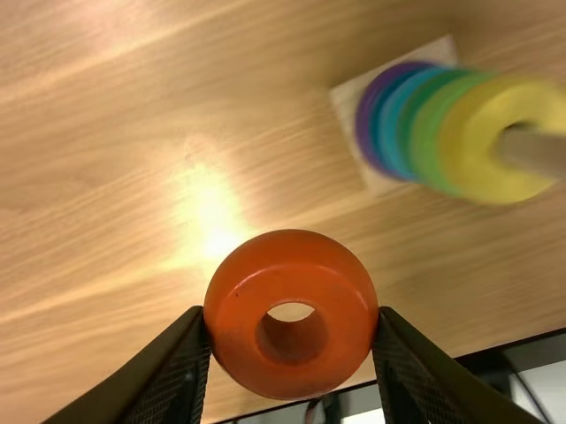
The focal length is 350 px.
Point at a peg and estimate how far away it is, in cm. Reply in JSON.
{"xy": [535, 153], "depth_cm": 11.0}
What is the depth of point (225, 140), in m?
0.26
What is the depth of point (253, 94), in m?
0.25
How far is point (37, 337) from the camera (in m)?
0.31
